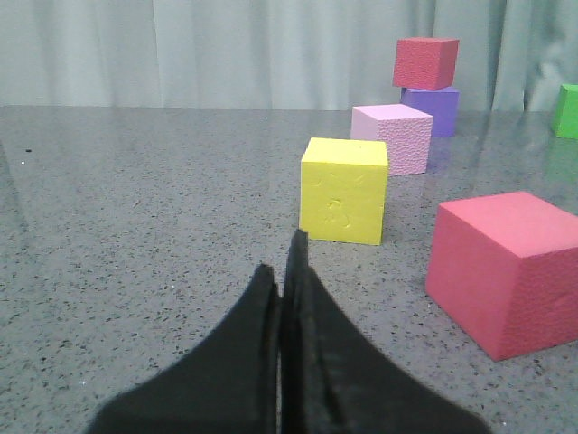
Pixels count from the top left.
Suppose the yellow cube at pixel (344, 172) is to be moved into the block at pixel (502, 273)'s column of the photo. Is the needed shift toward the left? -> no
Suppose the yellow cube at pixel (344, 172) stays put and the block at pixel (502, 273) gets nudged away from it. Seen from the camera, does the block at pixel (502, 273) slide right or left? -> right
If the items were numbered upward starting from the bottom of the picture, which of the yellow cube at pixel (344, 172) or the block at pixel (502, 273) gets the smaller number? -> the block
